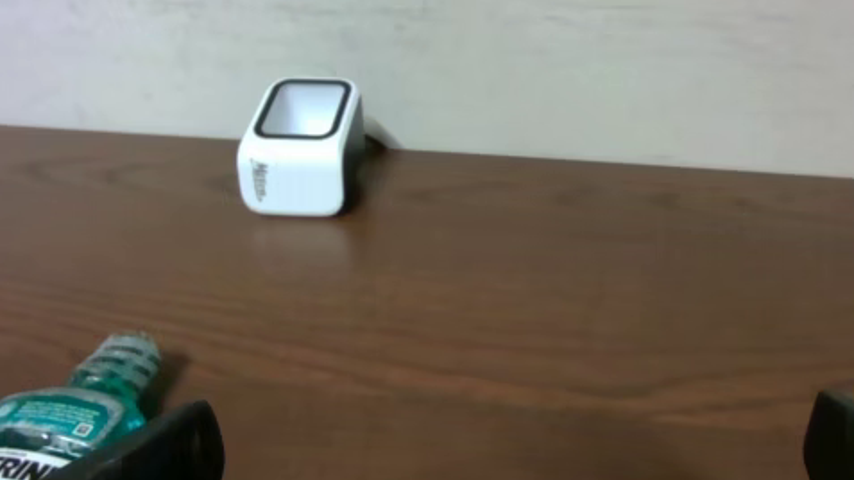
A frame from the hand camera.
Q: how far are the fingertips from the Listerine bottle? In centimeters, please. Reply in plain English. Estimated at 24.6 centimeters.
